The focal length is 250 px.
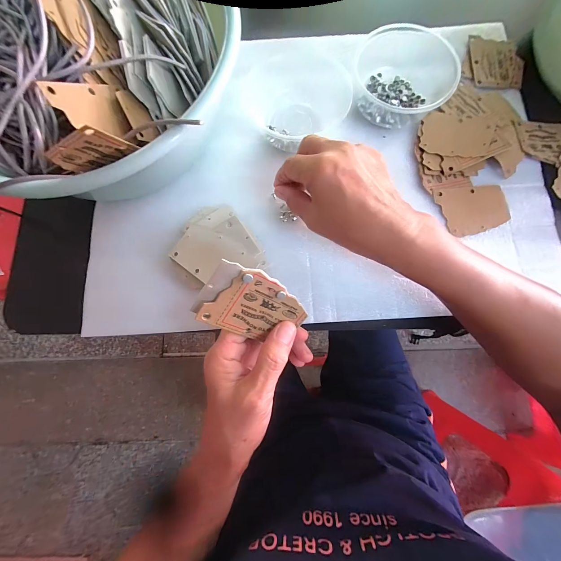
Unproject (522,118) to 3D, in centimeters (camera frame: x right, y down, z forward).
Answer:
(29.1, -19.5, 30.6)

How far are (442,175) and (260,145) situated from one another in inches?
8.39

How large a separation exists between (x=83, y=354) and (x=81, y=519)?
0.568 m

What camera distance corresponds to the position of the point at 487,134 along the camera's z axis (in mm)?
290

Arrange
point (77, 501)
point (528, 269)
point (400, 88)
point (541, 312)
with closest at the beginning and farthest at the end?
point (541, 312) < point (528, 269) < point (400, 88) < point (77, 501)

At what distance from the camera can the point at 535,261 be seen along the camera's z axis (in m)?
0.273

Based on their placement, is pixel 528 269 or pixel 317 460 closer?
pixel 528 269

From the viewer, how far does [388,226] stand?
0.190 meters

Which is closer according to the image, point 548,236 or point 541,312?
point 541,312

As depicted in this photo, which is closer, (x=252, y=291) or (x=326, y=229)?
(x=252, y=291)

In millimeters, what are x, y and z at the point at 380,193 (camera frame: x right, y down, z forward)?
(78, -68, 198)

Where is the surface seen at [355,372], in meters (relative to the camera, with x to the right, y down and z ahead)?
(0.142, 0.174, 0.483)

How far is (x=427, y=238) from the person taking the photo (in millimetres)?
188

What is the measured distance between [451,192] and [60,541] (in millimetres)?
1532

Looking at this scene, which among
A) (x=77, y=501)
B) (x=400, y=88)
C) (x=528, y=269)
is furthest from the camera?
(x=77, y=501)

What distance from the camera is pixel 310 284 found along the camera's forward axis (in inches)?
10.71

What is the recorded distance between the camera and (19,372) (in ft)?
3.281

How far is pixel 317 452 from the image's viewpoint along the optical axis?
0.341 metres

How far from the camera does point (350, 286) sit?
0.893ft

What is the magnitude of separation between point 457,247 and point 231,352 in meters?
0.196

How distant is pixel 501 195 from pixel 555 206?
0.066 metres

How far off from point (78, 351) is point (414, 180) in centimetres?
126.6

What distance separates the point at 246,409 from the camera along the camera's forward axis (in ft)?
0.608
